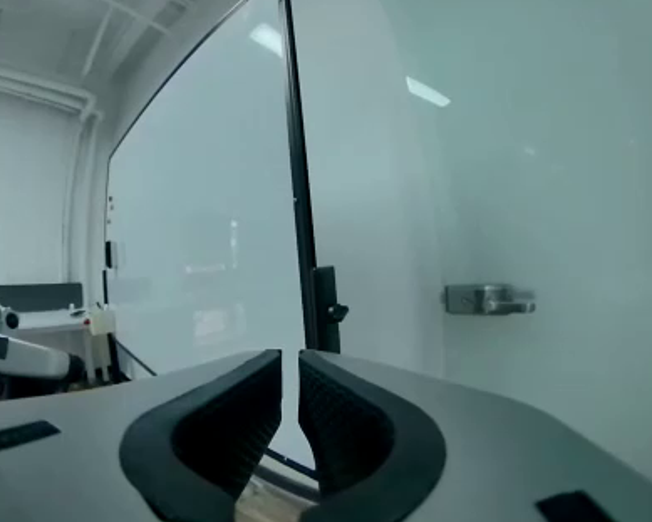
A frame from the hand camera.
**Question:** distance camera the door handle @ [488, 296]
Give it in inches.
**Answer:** Approximately 22.9 inches.

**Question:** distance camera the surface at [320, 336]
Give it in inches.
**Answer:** Approximately 12.1 inches.

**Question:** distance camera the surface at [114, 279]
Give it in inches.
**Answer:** Approximately 32.2 inches.

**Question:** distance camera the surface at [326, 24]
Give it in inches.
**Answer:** Approximately 28.7 inches.

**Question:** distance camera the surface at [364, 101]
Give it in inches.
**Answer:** Approximately 28.0 inches.

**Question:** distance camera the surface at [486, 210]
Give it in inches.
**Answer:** Approximately 23.0 inches.

